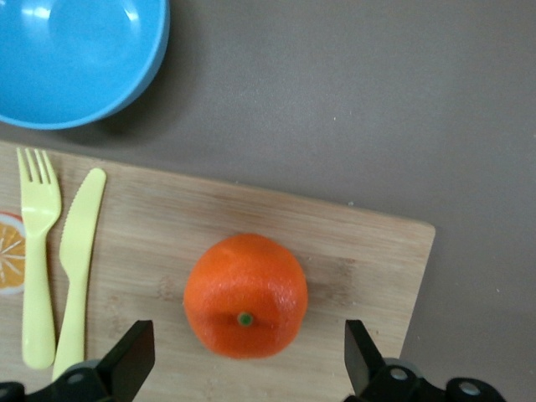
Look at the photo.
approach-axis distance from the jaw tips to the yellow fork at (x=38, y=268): 0.058 metres
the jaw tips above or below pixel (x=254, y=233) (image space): below
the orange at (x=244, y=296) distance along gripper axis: 0.010 metres
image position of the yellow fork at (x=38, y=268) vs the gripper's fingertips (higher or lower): higher
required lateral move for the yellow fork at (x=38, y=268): left
